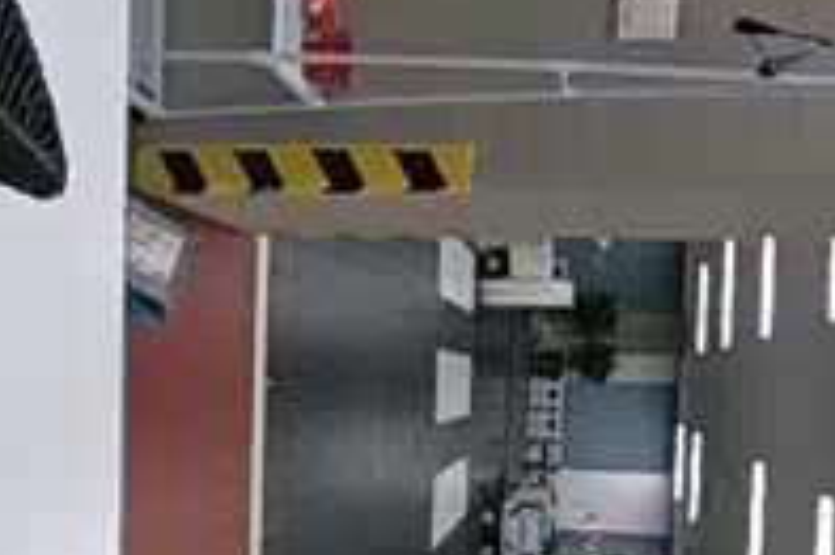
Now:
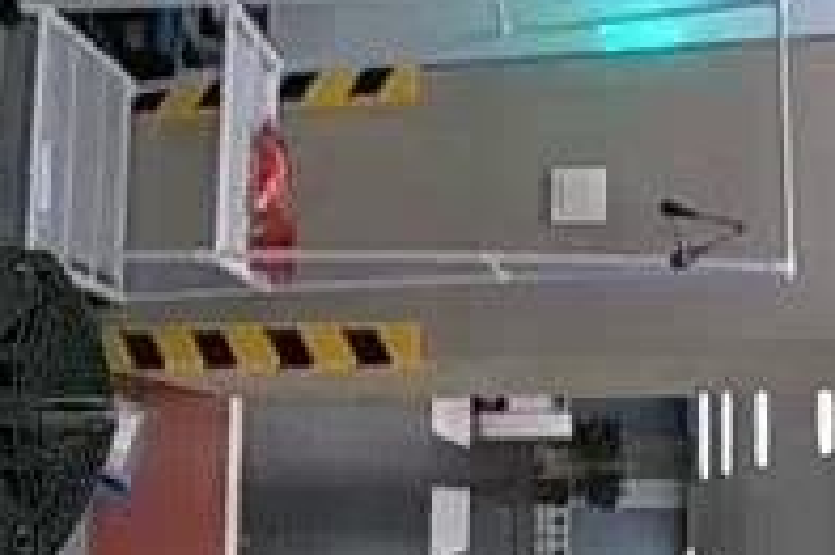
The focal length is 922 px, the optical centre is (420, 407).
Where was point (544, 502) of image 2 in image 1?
[539, 374]
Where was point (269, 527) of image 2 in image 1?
[292, 375]
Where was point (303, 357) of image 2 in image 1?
[352, 180]
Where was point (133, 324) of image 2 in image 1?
[173, 143]
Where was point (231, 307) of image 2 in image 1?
[277, 125]
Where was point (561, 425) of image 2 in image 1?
[561, 293]
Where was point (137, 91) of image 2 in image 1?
out of view
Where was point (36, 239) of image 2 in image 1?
hidden
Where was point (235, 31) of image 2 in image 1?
out of view
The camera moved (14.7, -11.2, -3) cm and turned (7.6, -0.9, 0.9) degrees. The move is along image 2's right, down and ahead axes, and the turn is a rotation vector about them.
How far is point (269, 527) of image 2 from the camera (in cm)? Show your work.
Same point in image 1: (292, 375)
Lens distortion: small
Without the rotation = (292, 375) rotated by (-7.6, 0.9, -0.9) degrees = (307, 499)
Shift in x = 307 - 269 = 38 px
Pixels from centre = 307 - 420 = -113 px
Depth = (focal length * move right - pixels from centre * move ahead) / shift = (922 * 14.7 - (-113) * (-3)) / 38 = (13553.4 - 339) / 38 = 13214.4 / 38 = 347.7 cm
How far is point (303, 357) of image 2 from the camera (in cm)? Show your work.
Same point in image 1: (352, 180)
Lens distortion: small
Without the rotation = (352, 180) rotated by (-7.6, 0.9, -0.9) degrees = (365, 307)
Shift in x = 365 - 303 = 62 px
Pixels from centre = 365 - 420 = -55 px
Depth = (focal length * move right - pixels from centre * move ahead) / shift = (922 * 14.7 - (-55) * (-3)) / 62 = (13553.4 - 165) / 62 = 13388.4 / 62 = 215.9 cm
